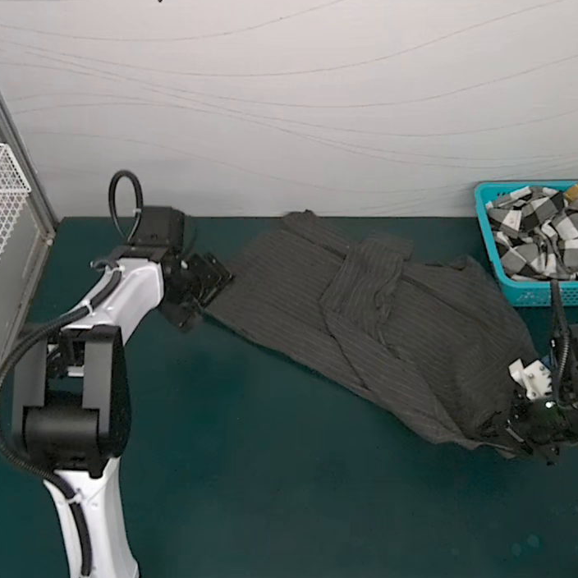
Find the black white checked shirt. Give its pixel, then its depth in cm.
(541, 233), 111.9 cm
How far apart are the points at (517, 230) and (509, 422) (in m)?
0.502
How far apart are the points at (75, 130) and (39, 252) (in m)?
0.295
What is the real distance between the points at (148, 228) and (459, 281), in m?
0.573
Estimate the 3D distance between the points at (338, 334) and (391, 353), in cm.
10.0
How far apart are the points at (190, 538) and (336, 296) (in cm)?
47.3
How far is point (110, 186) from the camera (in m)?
0.915
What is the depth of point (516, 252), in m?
1.097
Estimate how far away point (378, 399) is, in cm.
96.4
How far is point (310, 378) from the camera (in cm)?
103.7
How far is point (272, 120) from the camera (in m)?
1.098
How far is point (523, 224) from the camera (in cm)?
113.9
